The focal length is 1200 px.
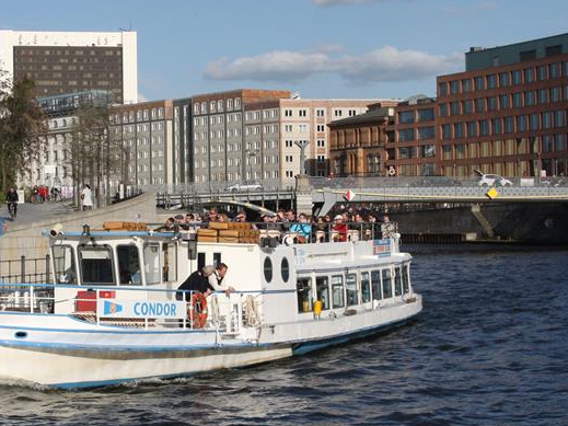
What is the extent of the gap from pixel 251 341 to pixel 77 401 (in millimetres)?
6622

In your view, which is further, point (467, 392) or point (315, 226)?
point (315, 226)

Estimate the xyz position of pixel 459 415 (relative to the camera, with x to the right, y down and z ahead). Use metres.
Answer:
(3.80, 4.40, 26.66)

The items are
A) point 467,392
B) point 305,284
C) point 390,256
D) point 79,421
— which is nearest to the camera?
point 79,421

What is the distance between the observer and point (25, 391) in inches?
1103

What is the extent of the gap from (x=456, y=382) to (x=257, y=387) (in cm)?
522

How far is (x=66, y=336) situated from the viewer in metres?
28.0

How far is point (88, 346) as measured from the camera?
92.7 ft

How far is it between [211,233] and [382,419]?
888 centimetres

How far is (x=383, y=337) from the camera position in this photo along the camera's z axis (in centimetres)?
4156

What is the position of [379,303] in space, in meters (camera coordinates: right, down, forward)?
(3.32, 3.18, 42.65)

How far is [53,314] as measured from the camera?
2798cm

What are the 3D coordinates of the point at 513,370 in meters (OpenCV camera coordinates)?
(6.21, 4.27, 33.28)

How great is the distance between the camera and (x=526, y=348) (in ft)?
124

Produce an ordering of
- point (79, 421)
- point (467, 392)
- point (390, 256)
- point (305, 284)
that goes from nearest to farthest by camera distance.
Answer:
1. point (79, 421)
2. point (467, 392)
3. point (305, 284)
4. point (390, 256)

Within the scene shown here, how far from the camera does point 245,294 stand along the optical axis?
32.8m

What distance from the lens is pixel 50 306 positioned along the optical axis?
101ft

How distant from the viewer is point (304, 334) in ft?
117

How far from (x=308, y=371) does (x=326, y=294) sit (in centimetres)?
602

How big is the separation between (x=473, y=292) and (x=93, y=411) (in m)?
35.1

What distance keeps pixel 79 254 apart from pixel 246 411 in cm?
697

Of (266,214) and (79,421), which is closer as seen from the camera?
(79,421)

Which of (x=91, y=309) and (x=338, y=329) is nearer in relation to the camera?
(x=91, y=309)
